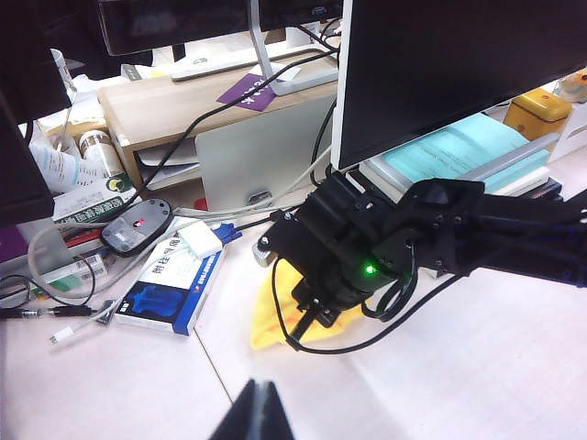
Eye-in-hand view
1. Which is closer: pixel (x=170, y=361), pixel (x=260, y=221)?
pixel (x=170, y=361)
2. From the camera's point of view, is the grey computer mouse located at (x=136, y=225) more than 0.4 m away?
yes
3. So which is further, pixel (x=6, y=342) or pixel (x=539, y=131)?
pixel (x=539, y=131)
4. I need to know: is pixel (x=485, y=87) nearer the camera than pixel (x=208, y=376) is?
no
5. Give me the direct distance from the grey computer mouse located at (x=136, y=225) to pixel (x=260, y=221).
approx. 0.18 m
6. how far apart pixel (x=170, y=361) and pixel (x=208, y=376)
approx. 0.05 m
